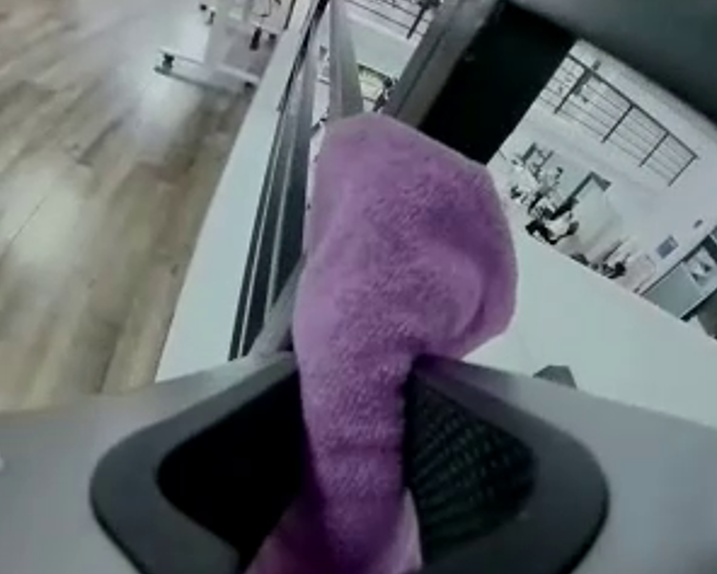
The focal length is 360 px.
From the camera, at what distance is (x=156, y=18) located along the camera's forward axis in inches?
68.86

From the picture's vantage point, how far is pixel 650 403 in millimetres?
1249

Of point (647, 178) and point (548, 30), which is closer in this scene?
point (548, 30)

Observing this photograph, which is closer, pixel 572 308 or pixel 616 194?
pixel 572 308

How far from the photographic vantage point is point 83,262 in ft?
2.859

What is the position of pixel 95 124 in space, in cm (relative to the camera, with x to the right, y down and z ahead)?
(-102.6, -56.2, 112.3)

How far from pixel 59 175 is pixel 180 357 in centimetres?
76.7

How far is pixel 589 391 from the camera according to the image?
4.951ft

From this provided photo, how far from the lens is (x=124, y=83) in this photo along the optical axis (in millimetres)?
1309

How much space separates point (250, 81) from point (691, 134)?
24.825 feet

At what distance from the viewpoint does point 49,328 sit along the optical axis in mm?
752

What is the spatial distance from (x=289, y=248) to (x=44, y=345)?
73.7 cm

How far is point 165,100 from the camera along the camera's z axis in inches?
53.96

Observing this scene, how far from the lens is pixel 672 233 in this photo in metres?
5.871

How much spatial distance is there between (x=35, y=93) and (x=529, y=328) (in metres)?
2.559

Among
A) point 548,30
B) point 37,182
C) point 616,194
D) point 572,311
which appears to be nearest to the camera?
point 548,30

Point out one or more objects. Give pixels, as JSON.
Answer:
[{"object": "cloth", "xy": [386, 340]}]

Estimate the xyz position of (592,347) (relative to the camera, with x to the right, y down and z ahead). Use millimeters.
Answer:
(1034, 318, 1534)
